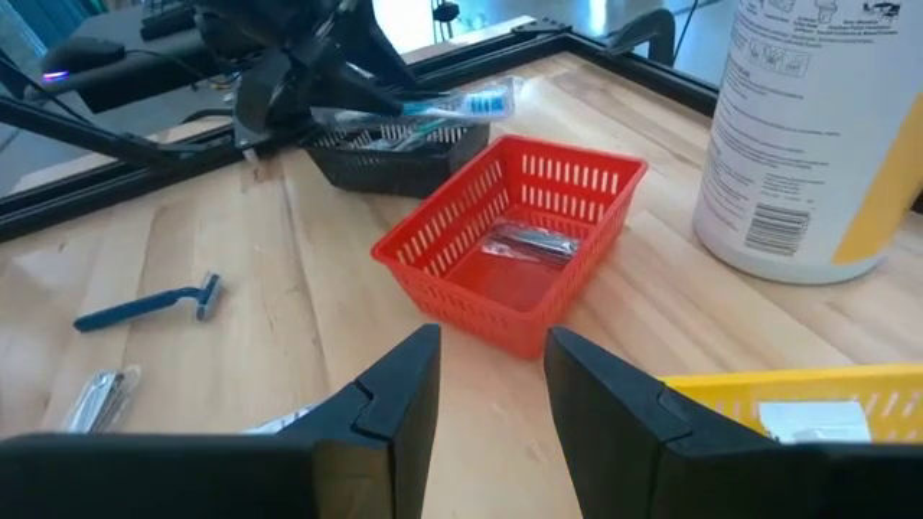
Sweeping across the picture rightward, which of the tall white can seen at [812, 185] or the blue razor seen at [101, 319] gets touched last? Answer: the tall white can
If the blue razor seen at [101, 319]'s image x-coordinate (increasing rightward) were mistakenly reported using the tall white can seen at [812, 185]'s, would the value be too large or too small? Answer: too large
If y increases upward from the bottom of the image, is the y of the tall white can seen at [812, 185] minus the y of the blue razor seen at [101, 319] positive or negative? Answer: positive
